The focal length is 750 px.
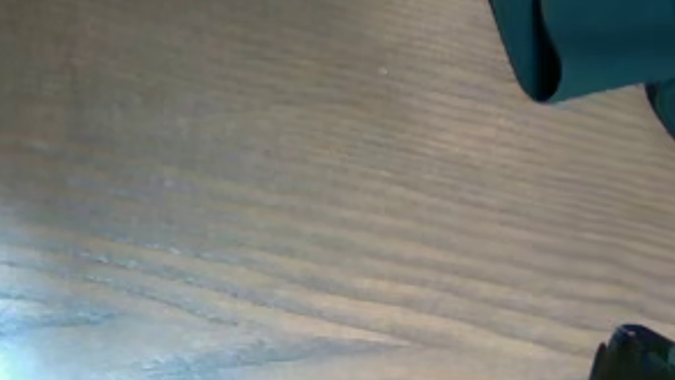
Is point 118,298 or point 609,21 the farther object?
point 609,21

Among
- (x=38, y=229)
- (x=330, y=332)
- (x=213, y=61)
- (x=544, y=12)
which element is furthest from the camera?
(x=544, y=12)

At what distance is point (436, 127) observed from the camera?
29.0 centimetres

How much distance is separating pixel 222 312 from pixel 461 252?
0.095 metres

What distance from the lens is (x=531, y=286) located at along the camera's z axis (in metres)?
0.308

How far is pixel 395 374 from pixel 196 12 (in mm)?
149

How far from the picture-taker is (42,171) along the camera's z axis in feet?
0.772

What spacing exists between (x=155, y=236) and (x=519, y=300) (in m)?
0.144

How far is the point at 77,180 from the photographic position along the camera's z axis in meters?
0.240

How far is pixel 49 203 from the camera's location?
0.237 meters

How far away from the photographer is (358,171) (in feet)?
0.913

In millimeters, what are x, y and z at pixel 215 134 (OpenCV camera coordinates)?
(-43, -19, 257)

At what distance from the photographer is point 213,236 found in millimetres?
258

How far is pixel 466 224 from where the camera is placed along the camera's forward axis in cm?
29.7

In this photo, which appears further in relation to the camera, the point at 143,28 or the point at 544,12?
the point at 544,12

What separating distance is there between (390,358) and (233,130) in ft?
0.333

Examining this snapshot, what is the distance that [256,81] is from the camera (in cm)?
26.2

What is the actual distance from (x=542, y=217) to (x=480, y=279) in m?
0.036

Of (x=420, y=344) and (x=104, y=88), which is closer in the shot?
(x=104, y=88)

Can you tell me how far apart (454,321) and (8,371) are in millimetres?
160

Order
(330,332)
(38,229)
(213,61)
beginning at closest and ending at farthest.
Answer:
(38,229) → (213,61) → (330,332)

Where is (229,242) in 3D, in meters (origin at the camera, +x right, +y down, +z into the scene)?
(-0.038, 0.018, 0.261)

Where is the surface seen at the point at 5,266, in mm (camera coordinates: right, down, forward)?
(-106, 25, 232)
